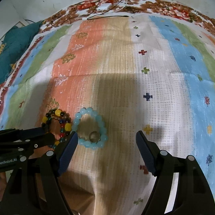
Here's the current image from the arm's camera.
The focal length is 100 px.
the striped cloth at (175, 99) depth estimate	15.1 centimetres
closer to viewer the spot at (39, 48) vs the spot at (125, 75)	the spot at (125, 75)
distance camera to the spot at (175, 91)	15.5 centimetres
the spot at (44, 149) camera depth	16.0 centimetres
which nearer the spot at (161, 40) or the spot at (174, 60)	the spot at (174, 60)
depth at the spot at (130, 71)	19.3 centimetres
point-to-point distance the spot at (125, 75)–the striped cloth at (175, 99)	10.4 centimetres
